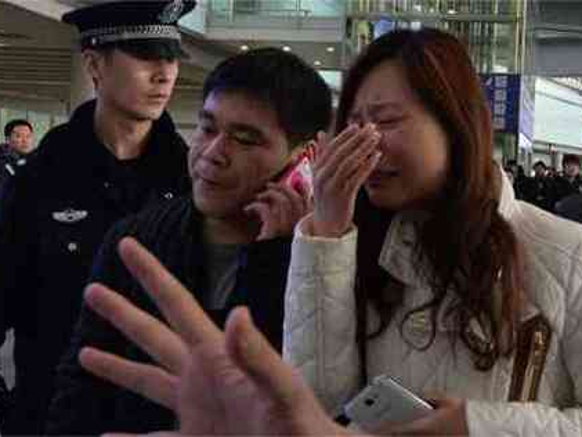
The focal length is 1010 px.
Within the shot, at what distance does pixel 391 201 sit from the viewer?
1.42 m

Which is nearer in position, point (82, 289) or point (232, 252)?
point (232, 252)

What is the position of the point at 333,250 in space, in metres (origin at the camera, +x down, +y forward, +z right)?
(0.04, 1.36, 0.06)

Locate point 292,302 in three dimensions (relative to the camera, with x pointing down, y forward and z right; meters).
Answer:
(0.11, 1.39, 0.00)

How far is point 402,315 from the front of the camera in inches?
55.0

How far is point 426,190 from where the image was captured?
1421 mm

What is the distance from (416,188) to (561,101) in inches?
1680

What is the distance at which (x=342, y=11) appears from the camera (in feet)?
66.0

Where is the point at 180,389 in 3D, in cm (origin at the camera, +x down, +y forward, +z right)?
(15, 87, -9)

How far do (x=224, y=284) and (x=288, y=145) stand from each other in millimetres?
260

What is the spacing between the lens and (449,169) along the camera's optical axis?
1.43 metres

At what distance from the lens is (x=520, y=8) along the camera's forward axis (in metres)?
15.6

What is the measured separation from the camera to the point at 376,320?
1.41 m

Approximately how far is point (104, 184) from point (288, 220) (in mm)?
685

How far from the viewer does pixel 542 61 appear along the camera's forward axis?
33.5 meters

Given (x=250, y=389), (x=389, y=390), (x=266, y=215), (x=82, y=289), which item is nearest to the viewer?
(x=250, y=389)

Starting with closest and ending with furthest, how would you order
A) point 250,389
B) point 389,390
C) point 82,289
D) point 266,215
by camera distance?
point 250,389 < point 389,390 < point 266,215 < point 82,289

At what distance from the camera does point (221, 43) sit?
70.8 feet

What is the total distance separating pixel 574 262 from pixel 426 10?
14.9 meters

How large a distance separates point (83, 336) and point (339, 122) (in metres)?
0.57

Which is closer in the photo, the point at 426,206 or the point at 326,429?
the point at 326,429

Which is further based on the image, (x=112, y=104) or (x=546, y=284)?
(x=112, y=104)

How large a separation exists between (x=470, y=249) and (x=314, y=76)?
0.55m
